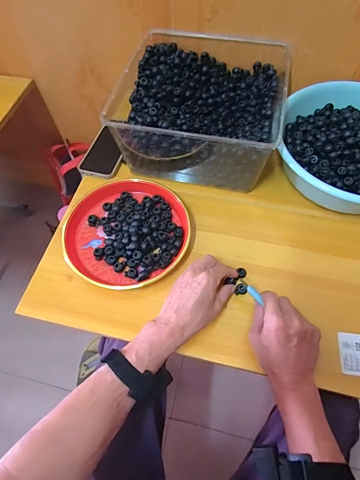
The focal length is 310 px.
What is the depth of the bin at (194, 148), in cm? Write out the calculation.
Edges: (100, 115), (284, 115)
Actual size ≈ 36.9 cm
Size in the image = 284 - 100 = 184 px
Depth = focal length * actual size / size in the image = 310 * 36.9 / 184 = 62.2 cm
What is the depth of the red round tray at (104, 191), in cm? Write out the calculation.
Edges: (61, 232), (191, 232)
Actual size ≈ 23.3 cm
Size in the image = 191 - 61 = 130 px
Depth = focal length * actual size / size in the image = 310 * 23.3 / 130 = 55.6 cm
